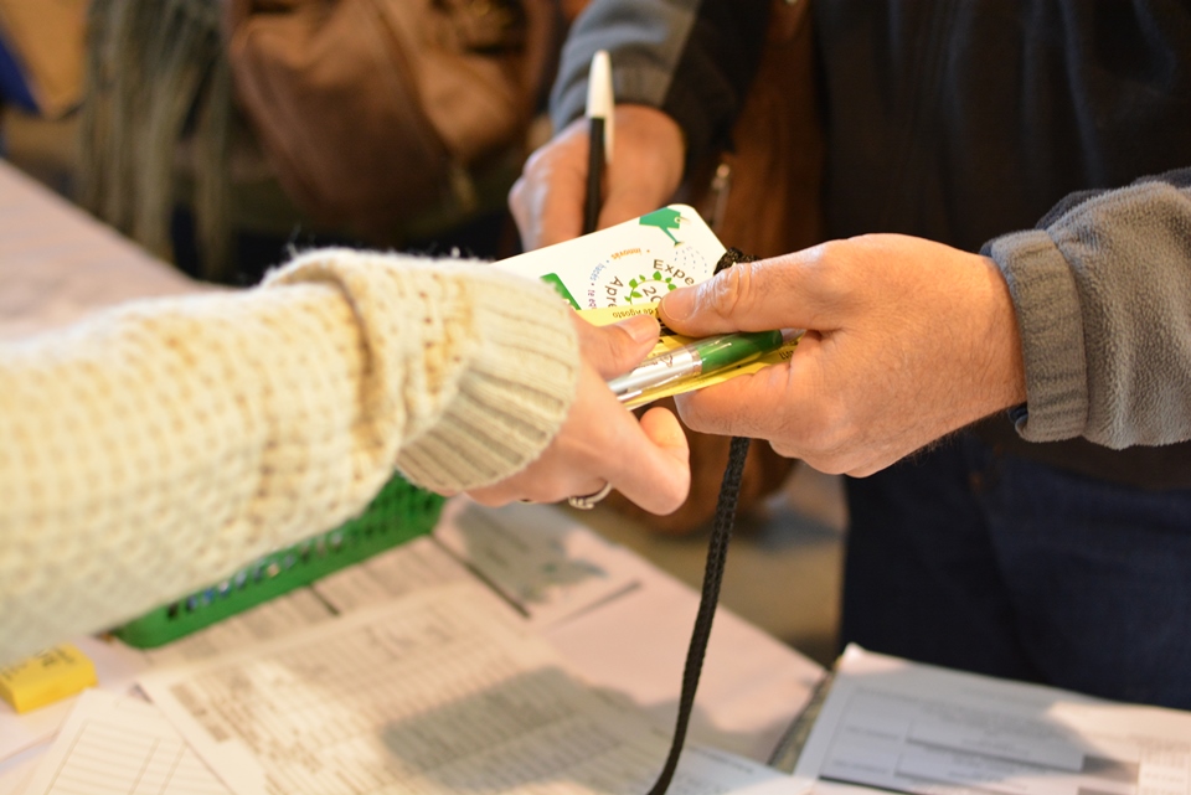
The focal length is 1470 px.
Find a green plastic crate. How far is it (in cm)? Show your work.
Pixel: (293, 566)
Opposite edges: (127, 643), (439, 496)
Apparent span = sqrt((439 - 127)^2 + (643 - 496)^2) = 345 px
Physical span ≈ 20.5 cm
Distance from the camera = focal length * physical span / apparent span = 1470 * 20.5 / 345 = 87.3 cm
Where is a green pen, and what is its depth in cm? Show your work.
Pixel: (700, 359)
Opposite edges: (608, 386), (799, 329)
Apparent span = sqrt((799 - 608)^2 + (386 - 329)^2) = 199 px
Physical span ≈ 9.3 cm
Distance from the camera = focal length * physical span / apparent span = 1470 * 9.3 / 199 = 68.7 cm
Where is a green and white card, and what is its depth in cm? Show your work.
Pixel: (628, 259)
Opposite edges: (499, 267), (722, 244)
Apparent span = sqrt((722 - 499)^2 + (267 - 244)^2) = 224 px
Physical span ≈ 11.1 cm
Distance from the camera = focal length * physical span / apparent span = 1470 * 11.1 / 224 = 72.8 cm
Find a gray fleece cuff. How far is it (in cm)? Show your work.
Pixel: (1046, 334)
Opposite edges: (1029, 232), (1063, 438)
Apparent span = sqrt((1063 - 1029)^2 + (438 - 232)^2) = 209 px
Physical span ≈ 9.6 cm
Distance from the camera = focal length * physical span / apparent span = 1470 * 9.6 / 209 = 67.5 cm
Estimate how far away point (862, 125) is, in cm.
85.2
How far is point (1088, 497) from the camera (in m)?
0.830
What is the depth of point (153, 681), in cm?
77.4
